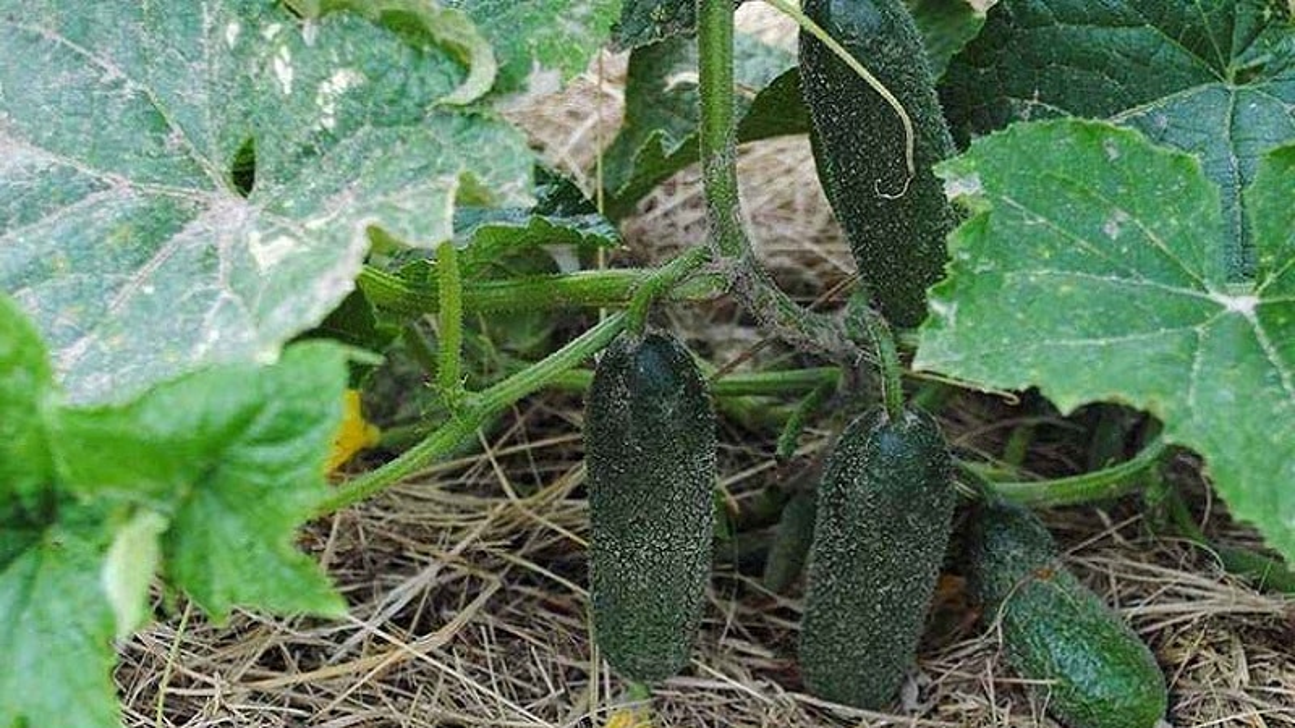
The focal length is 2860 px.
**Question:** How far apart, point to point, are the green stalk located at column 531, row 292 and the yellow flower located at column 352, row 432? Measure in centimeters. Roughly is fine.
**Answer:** 20

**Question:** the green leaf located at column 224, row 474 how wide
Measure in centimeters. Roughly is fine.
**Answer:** 8

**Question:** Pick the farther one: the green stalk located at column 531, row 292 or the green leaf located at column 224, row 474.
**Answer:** green stalk

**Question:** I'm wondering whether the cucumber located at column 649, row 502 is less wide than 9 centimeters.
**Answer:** Yes

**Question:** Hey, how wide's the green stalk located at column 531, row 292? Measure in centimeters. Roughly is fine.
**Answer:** 1

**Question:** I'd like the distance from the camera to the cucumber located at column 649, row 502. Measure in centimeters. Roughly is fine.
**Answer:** 94

